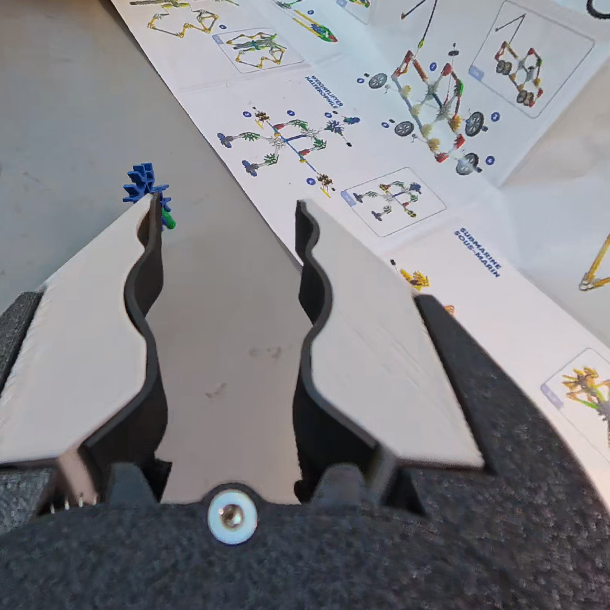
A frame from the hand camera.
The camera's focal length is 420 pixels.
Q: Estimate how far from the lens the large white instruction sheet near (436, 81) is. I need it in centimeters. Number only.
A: 34.2
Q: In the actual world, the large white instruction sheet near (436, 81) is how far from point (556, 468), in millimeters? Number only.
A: 346
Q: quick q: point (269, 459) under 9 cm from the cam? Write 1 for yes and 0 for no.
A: 0
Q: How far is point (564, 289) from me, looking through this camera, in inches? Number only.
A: 12.2
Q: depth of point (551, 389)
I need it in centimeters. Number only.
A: 28.1
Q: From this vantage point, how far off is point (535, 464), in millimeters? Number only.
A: 73
